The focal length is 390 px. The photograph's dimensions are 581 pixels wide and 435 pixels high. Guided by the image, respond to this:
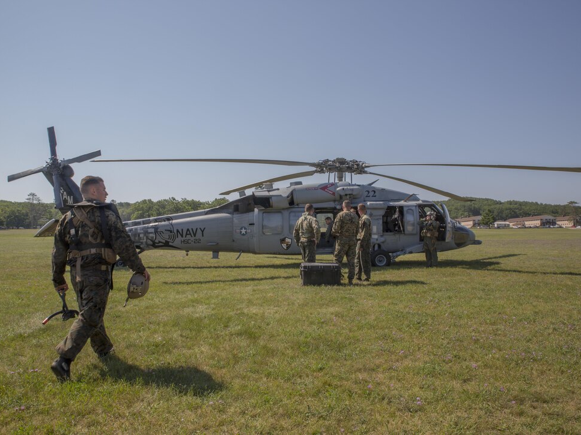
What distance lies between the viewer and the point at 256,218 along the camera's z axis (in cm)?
1382

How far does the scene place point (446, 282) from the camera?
9383 millimetres

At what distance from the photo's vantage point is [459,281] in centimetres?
955

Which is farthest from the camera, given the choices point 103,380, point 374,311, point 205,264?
point 205,264

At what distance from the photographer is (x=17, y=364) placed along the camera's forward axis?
4.40m

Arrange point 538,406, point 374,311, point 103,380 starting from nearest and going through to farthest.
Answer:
point 538,406, point 103,380, point 374,311

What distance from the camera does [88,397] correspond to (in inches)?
139

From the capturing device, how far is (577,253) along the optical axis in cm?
1835

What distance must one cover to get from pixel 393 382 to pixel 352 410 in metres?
0.71

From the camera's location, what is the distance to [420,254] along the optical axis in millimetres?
18632

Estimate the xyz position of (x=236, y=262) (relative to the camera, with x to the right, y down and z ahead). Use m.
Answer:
(-2.28, 1.91, 16.41)

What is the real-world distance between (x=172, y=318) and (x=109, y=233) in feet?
8.10

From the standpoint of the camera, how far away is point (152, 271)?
13.0m

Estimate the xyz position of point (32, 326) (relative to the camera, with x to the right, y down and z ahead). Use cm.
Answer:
(-393, 166, 598)

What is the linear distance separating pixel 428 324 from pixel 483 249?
19.3 meters

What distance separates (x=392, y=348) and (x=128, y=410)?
9.69ft

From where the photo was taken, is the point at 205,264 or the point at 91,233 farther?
the point at 205,264

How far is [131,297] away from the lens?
441cm

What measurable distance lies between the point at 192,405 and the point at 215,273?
9023mm

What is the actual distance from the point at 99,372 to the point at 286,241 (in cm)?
984

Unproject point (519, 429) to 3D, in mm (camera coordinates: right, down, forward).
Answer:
(1753, 1624, 2938)

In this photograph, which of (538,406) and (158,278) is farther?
(158,278)

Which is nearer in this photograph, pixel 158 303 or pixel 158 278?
pixel 158 303
